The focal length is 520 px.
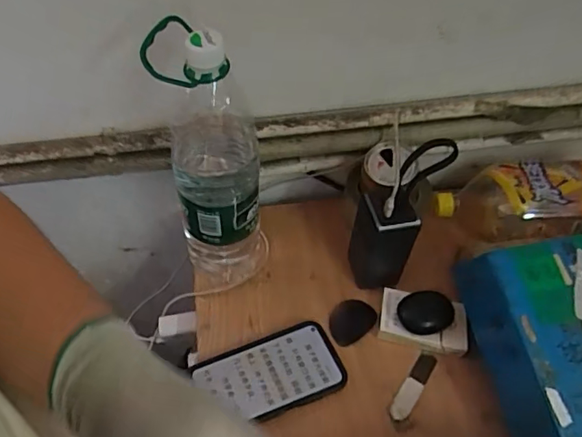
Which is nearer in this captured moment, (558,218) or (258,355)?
(258,355)

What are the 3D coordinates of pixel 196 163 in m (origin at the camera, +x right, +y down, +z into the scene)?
(-0.104, -0.060, 0.549)

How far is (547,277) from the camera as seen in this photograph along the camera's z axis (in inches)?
21.31

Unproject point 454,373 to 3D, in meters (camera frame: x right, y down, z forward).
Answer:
(0.173, 0.170, 0.614)

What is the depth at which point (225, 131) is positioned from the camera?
540 mm

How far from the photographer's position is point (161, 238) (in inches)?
31.69

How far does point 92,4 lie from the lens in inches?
18.79

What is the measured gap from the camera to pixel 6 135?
555 millimetres

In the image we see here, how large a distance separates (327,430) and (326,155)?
1.045ft

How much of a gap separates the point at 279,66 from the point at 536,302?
374 mm

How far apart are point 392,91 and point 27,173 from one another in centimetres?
47.8

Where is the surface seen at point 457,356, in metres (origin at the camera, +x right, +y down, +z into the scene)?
(0.178, 0.152, 0.619)

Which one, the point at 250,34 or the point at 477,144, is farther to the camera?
the point at 477,144

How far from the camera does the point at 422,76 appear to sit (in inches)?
26.80

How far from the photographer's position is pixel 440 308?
603 millimetres

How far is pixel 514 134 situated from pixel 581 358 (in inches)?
11.60

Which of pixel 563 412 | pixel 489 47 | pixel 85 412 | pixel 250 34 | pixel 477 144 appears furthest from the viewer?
pixel 477 144

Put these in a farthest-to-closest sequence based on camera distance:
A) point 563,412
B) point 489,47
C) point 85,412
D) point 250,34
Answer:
point 489,47 > point 250,34 > point 563,412 > point 85,412

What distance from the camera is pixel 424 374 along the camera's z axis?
604 millimetres

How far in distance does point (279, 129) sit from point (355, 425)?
1.098 feet

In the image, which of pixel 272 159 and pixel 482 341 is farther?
pixel 272 159

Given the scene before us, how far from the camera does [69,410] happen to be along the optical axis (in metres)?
0.262

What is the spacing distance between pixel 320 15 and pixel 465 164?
344 mm
